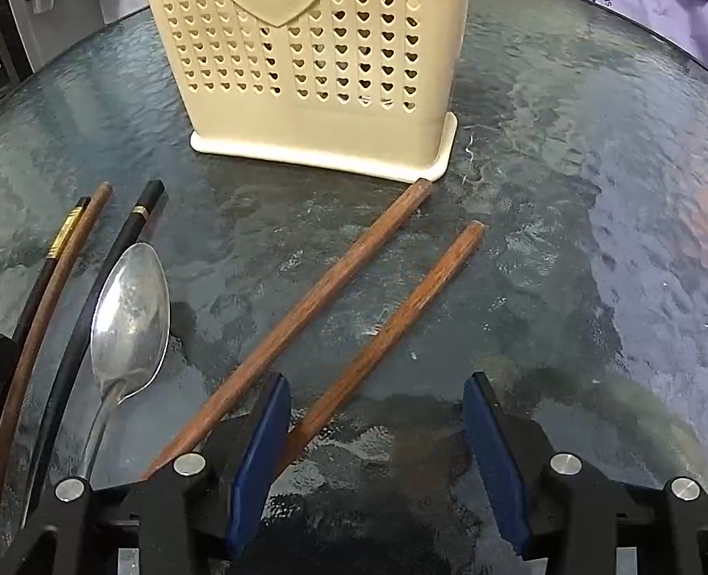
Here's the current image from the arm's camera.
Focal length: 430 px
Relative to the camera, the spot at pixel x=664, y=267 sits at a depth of 15.4 centimeters.
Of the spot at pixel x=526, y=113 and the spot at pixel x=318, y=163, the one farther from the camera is the spot at pixel x=526, y=113.
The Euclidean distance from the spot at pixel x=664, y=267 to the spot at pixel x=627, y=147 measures 9.1 centimeters.
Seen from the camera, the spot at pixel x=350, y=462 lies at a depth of 12.0 centimeters.
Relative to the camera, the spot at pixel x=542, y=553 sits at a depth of 5.9 centimeters.
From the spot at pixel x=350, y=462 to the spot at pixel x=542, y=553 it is 7.0 centimeters.
